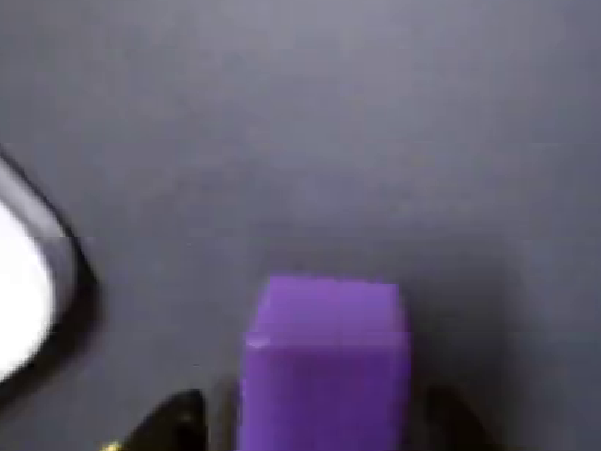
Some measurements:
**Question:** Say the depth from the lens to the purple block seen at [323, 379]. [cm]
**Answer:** It's about 7.5 cm away.

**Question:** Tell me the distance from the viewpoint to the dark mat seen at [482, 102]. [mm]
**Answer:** I'd say 84 mm.

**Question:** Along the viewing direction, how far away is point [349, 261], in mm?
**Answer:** Somewhere near 96 mm.

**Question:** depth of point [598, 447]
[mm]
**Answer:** Somewhere near 102 mm.

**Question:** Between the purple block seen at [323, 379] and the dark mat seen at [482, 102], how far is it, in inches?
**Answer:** They're about 2.0 in apart.

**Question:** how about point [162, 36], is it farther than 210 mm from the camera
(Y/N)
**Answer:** N.

